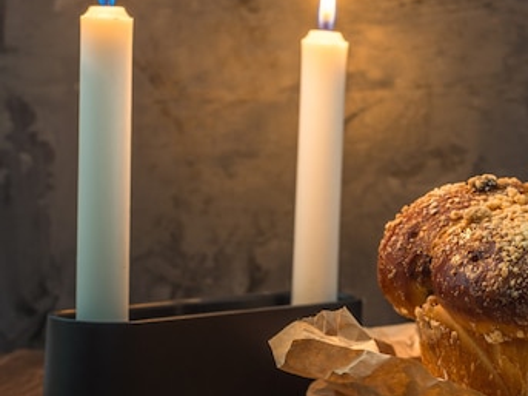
Question: Let me know the depth of the black candle holder. No need to be exact.
Answer: 33 inches.

Question: Find the distance between pixel <264, 387> and the camera. No need to be exact.
Answer: 34 inches.

Question: Depth reading at pixel <56, 382>? No need to be exact.
Answer: 32 inches.

Question: The white candle @ <105, 153> — depth? No need to be exact.
Answer: 32 inches.

